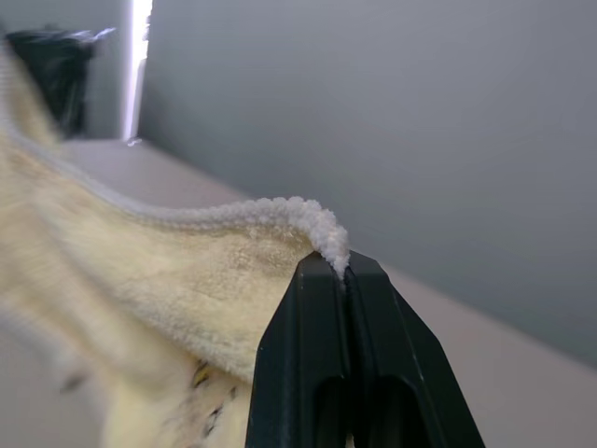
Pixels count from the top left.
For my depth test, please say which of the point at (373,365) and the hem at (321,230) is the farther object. The hem at (321,230).
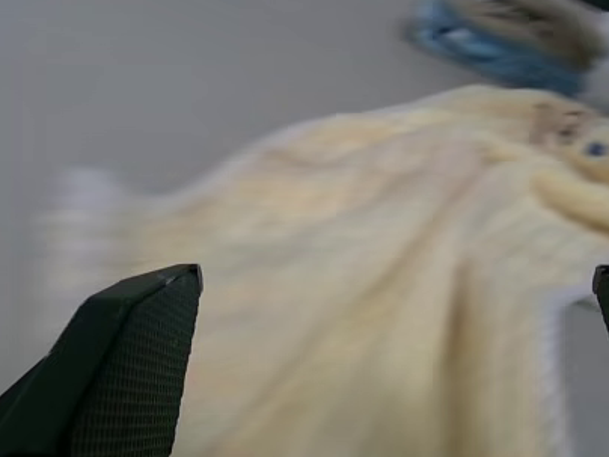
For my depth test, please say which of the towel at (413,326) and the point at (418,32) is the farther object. The point at (418,32).
